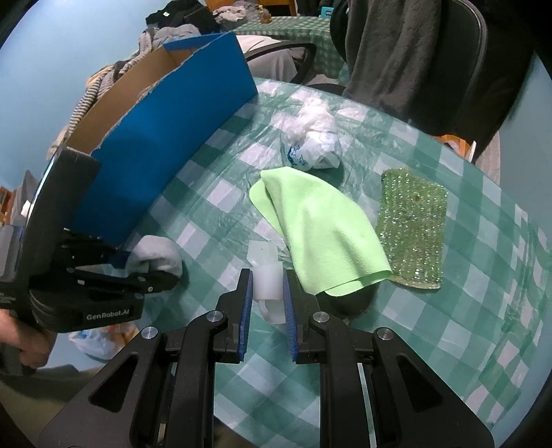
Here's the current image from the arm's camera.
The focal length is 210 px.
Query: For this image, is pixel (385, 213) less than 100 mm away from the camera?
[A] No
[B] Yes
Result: A
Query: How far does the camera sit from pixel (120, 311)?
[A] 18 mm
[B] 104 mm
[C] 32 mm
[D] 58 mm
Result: B
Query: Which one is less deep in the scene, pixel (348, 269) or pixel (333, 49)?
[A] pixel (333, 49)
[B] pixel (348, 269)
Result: B
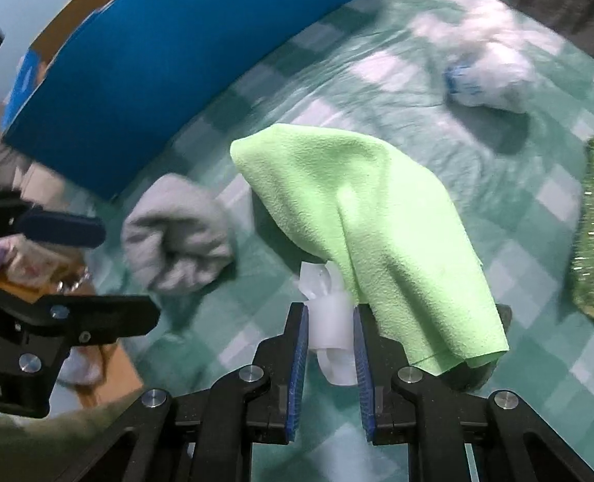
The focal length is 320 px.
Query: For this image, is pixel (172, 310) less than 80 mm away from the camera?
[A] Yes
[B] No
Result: B
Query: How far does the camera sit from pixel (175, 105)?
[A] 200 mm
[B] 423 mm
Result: A
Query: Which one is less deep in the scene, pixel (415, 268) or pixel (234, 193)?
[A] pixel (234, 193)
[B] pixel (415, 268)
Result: B
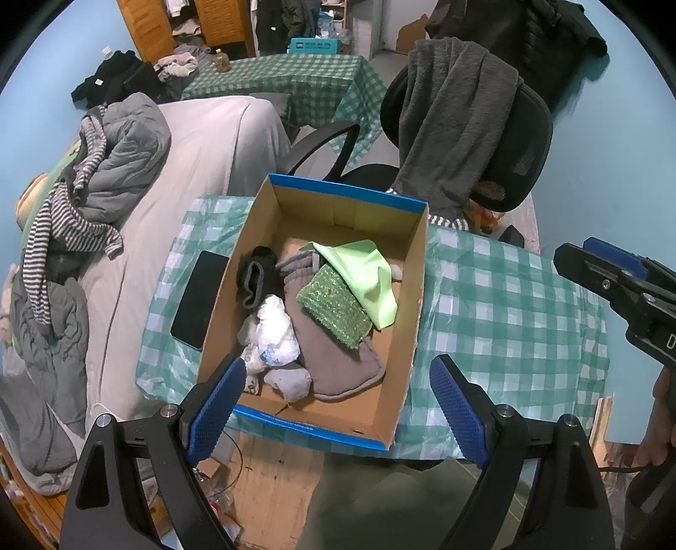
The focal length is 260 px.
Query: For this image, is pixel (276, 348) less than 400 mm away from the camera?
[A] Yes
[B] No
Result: A
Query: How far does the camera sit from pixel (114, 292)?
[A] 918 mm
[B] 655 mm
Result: B
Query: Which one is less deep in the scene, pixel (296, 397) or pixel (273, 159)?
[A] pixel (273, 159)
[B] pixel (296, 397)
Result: B
